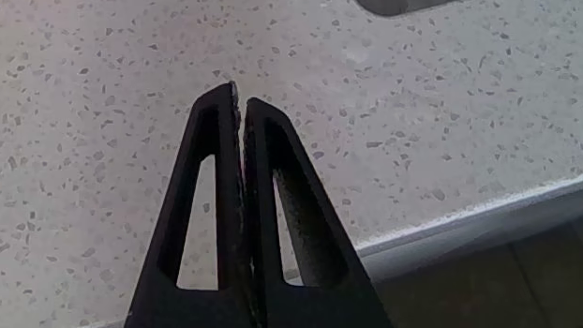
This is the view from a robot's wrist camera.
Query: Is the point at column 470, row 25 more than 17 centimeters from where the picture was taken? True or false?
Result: True
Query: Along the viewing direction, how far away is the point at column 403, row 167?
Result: 28.4 centimeters
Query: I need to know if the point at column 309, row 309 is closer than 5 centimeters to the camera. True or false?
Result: False
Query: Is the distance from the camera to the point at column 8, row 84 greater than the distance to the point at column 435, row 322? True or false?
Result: False
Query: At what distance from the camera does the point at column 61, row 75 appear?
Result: 26.9 centimeters
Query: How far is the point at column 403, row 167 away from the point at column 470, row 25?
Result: 8.4 centimeters
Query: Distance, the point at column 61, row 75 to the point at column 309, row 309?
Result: 22.0 centimeters
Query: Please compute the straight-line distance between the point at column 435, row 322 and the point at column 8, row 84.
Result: 111.5 centimeters
